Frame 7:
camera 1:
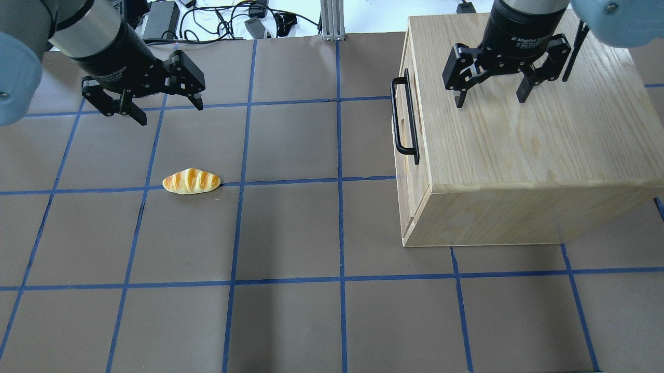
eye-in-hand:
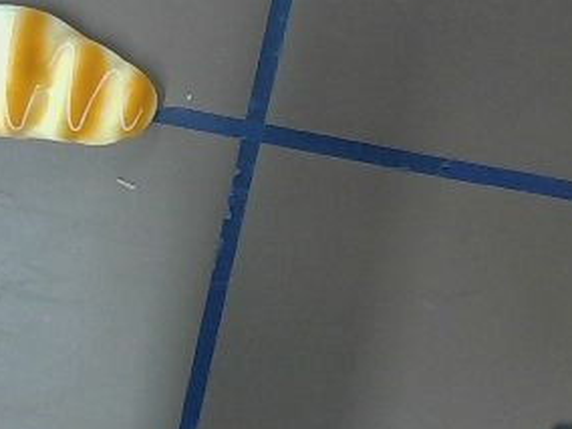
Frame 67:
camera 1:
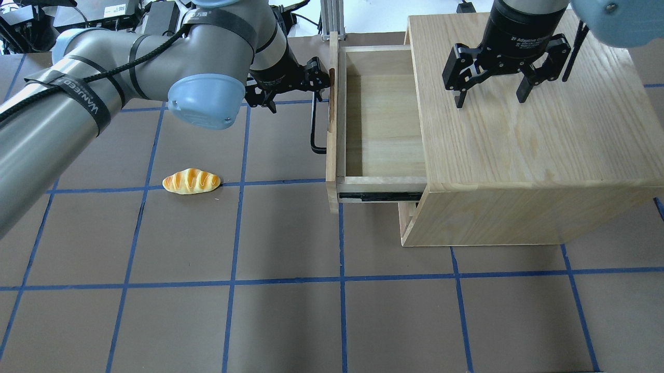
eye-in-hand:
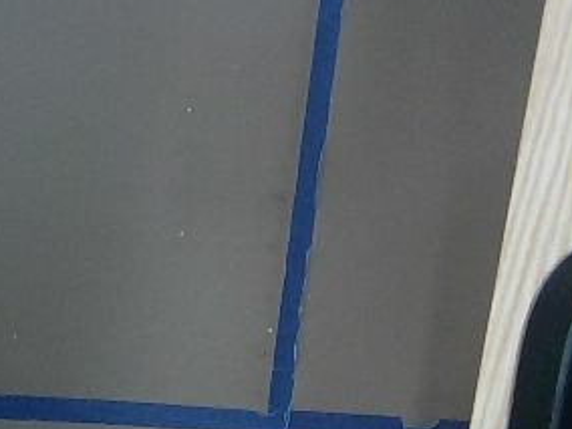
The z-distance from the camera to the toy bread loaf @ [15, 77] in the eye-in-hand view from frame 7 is 16.5 inches.
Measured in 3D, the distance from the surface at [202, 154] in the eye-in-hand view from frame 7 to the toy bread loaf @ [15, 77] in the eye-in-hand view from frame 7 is 3.9 inches.
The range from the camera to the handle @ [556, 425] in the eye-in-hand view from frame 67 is 5.3 inches.
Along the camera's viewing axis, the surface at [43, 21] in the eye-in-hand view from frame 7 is 16.8 inches out.
